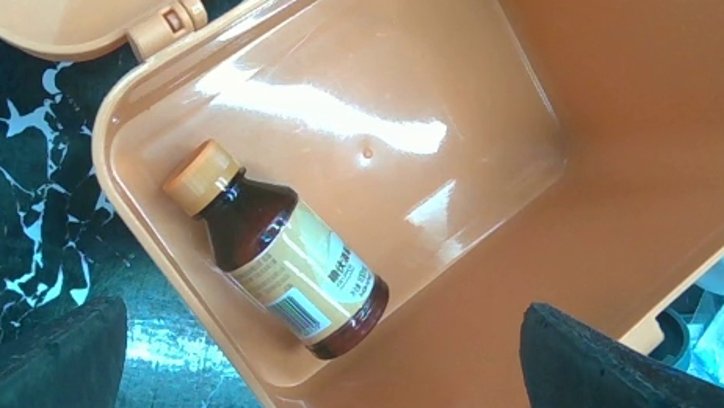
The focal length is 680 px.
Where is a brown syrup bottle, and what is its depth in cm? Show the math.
Location: (282, 256)
Edges: (188, 161), (364, 338)
Span in the image = √((364 - 188)² + (338 - 161)²) = 250 px
True span ≈ 10.1 cm
Depth = focal length × true span / span in the image = 680 × 10.1 / 250 = 27.5 cm
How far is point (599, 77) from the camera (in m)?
0.311
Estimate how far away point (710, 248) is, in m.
0.237
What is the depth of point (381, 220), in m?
0.326
